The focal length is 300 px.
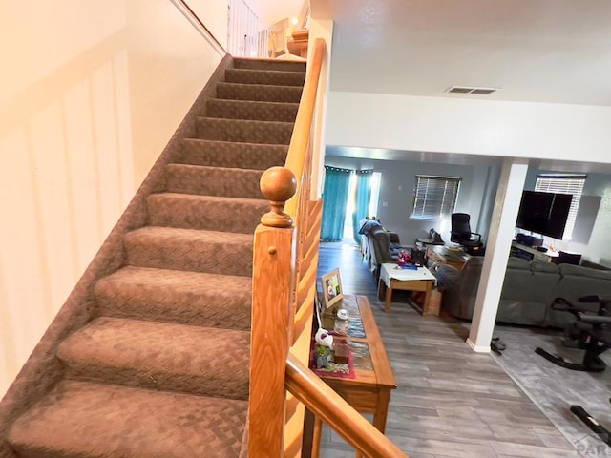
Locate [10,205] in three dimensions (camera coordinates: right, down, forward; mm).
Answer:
(-987, -78, 1013)

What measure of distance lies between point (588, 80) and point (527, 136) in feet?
2.02

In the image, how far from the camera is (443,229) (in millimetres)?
8062

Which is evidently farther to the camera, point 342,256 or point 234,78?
point 342,256

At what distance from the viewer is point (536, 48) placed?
171 centimetres

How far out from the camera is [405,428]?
2.33m

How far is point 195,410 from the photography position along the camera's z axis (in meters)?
1.09

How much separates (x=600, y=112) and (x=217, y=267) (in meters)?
3.37

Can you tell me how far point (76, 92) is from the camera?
4.11ft

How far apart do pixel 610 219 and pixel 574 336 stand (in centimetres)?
312

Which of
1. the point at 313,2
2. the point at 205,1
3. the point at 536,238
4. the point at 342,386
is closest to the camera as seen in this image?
the point at 313,2

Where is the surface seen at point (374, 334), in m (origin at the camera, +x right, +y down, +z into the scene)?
(0.51, 0.78, 2.25)

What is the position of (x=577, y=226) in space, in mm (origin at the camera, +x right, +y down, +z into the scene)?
(5126, -45, 5719)

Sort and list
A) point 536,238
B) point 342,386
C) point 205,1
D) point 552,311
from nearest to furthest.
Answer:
1. point 342,386
2. point 205,1
3. point 552,311
4. point 536,238

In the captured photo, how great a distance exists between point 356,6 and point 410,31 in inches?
14.1

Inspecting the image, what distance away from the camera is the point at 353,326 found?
234 centimetres

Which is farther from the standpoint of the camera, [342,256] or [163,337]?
[342,256]

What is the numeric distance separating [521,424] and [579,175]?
5490 millimetres

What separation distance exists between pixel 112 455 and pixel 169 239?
2.90 feet

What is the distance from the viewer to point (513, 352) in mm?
3475

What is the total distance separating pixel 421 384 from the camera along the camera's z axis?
2.85m

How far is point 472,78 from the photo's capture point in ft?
7.23

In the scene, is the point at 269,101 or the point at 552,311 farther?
the point at 552,311
